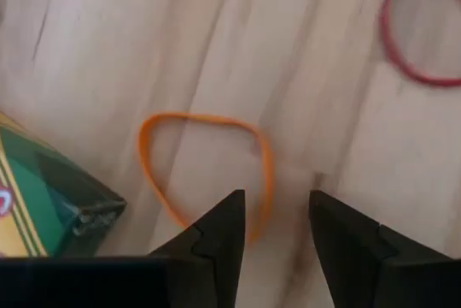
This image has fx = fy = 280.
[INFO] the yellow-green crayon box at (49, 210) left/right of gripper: left
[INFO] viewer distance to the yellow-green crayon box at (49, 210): 9.6 cm
